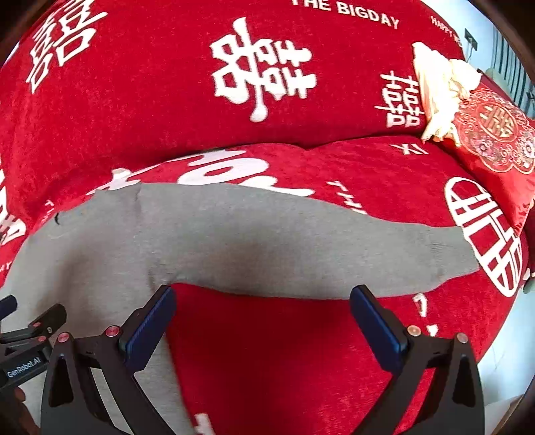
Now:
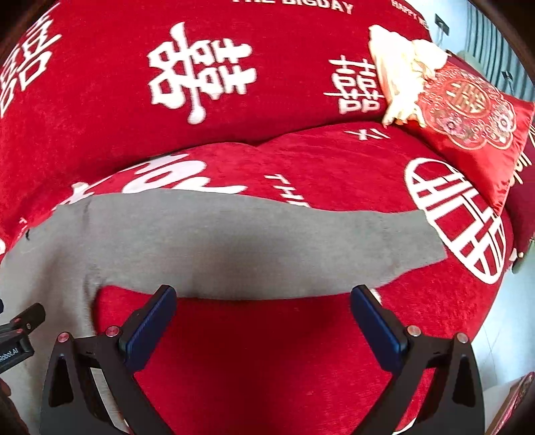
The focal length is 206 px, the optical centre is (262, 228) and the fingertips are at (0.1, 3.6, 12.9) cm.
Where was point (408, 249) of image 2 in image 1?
[450, 260]
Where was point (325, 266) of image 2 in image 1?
[390, 271]
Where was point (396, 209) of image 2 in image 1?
[440, 224]
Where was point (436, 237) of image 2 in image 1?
[471, 252]
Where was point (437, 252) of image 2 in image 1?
[471, 264]
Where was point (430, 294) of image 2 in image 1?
[464, 301]
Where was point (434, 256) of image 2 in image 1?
[469, 268]
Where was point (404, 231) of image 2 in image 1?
[447, 244]
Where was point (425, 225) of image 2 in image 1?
[463, 240]
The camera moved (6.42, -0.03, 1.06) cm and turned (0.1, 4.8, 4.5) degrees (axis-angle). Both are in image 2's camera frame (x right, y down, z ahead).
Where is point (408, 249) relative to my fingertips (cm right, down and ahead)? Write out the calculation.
Same point in image 1: (450, 260)
Lens distortion: too large to triangulate
Estimated depth ≈ 19.3 cm
Right of the camera ≈ 16.9 cm
Down from the camera ≈ 2.4 cm
From the fingertips = (right, down, depth) − fingertips = (16.9, 2.4, 19.3) − (0.1, 3.6, 12.9) = (16.8, -1.2, 6.4) cm
Between the fingers? no
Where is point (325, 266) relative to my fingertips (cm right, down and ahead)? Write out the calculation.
Same point in image 1: (390, 271)
Lens distortion: too large to triangulate
Estimated depth ≈ 18.6 cm
Right of the camera ≈ 5.9 cm
Down from the camera ≈ 3.6 cm
From the fingertips = (right, down, depth) − fingertips = (5.9, 3.6, 18.6) − (0.1, 3.6, 12.9) = (5.8, 0.0, 5.7) cm
Between the fingers? no
